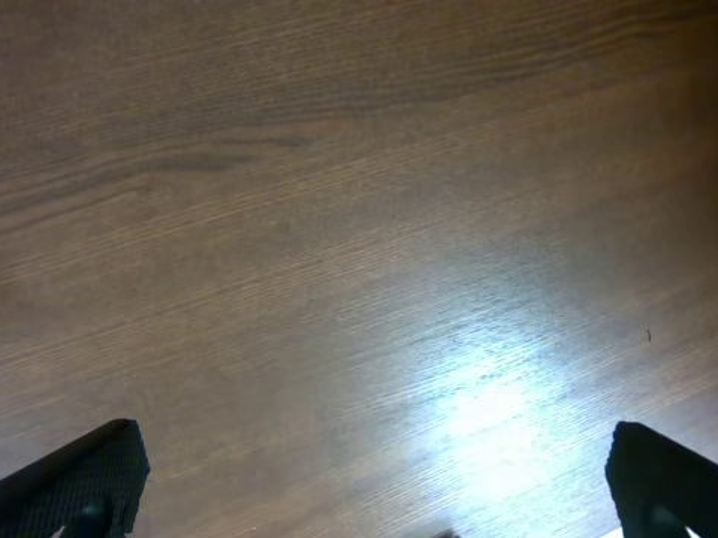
Query: Pixel column 148, row 90 is how far from the camera?
Result: About 0.287 m.
Query: Depth ordering question: pixel column 281, row 477 in front of pixel column 154, row 62 relative to the camera?
Result: No.
Query: Quick one: depth of pixel column 368, row 263?
Result: About 0.331 m.
Query: How far from pixel column 281, row 477 is pixel column 154, row 62?
Result: About 0.281 m.
Query: Does pixel column 627, row 347 lie beyond 0.3 m of the camera?
Result: Yes.
Query: At what distance from the camera does pixel column 397, row 70 appear?
Result: About 0.316 m.
Query: Give the depth of pixel column 271, row 345 relative to the camera.
Result: About 0.325 m.
